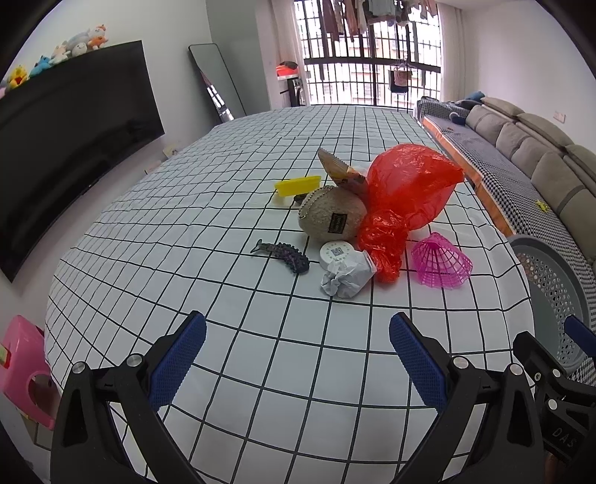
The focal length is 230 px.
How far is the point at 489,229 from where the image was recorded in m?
0.24

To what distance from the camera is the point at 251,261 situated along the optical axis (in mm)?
265

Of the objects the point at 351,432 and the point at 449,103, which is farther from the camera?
the point at 449,103

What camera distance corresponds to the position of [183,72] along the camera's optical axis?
1342 millimetres

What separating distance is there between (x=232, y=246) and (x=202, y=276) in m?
0.06

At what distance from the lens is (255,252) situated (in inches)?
10.81

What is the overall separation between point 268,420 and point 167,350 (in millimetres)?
118

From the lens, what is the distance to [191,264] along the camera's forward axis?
27.4 cm

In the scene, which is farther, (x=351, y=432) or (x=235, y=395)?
(x=235, y=395)

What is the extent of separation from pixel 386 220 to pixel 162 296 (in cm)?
26.9

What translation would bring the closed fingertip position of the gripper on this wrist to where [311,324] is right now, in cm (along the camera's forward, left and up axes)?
(6.8, -1.2, -3.3)

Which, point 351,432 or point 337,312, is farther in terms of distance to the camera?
point 337,312

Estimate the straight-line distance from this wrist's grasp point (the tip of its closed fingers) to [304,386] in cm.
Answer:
7.9

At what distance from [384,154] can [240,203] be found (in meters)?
0.24

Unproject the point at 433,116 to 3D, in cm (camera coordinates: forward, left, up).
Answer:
(196.9, -155.1, 153.1)

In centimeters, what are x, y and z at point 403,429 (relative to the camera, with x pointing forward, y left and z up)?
(11.8, -7.9, -13.6)

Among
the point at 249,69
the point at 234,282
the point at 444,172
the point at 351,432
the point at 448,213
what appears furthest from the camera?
the point at 249,69

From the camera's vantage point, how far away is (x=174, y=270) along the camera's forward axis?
0.877 feet

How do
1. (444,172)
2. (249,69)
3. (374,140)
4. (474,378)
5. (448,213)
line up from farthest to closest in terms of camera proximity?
(249,69), (374,140), (448,213), (444,172), (474,378)

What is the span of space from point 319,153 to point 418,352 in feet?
0.65

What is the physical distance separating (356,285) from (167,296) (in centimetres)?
21.6

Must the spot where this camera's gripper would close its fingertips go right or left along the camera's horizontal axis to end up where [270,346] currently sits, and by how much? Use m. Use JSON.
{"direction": "left", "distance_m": 0.024}

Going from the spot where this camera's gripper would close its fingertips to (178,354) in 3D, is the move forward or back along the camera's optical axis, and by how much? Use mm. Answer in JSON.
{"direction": "back", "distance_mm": 54}

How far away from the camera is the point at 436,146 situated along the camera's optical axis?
19.33 inches

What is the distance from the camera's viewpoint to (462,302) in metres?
0.19

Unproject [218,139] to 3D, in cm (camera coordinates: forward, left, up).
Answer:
(71.4, 28.9, 39.2)

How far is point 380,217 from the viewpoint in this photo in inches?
8.55
